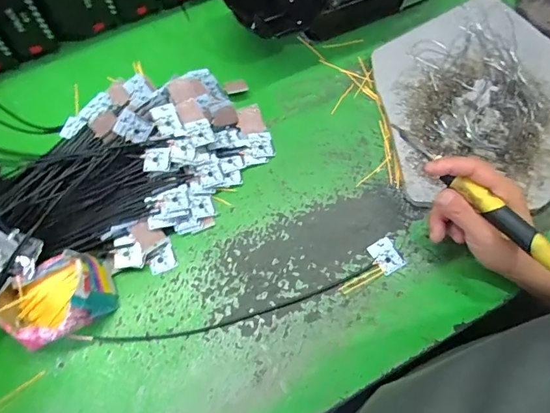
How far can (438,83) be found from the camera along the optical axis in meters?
0.493

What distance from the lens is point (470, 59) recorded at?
50.7 cm

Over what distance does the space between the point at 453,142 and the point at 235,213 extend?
0.809ft

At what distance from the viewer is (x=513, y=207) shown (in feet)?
1.133

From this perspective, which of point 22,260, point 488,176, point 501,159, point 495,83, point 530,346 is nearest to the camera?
point 530,346

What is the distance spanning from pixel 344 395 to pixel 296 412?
0.044m

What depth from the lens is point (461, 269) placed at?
1.340 ft

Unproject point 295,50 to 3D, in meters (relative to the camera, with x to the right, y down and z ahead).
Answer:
(0.025, -0.196, 0.527)

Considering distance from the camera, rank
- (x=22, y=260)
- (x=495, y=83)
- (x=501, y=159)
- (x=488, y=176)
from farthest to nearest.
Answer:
(x=495, y=83) → (x=501, y=159) → (x=22, y=260) → (x=488, y=176)

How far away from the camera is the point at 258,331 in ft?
1.280

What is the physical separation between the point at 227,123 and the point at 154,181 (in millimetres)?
106

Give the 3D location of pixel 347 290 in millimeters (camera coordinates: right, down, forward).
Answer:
(69, 80, 403)

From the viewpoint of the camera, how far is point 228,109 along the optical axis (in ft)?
1.531

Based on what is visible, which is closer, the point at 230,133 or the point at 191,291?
the point at 191,291

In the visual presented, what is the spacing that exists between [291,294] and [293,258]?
0.035 m

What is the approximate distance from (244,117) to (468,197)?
0.825 feet

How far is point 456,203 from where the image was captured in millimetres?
355

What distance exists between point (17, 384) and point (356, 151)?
1.278 ft

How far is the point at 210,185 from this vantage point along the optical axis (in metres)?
0.442

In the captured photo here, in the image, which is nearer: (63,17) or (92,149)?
(92,149)

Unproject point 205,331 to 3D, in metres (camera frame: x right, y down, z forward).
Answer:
(-0.063, 0.113, 0.390)

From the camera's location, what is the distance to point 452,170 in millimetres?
350

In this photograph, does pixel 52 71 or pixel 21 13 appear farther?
pixel 52 71
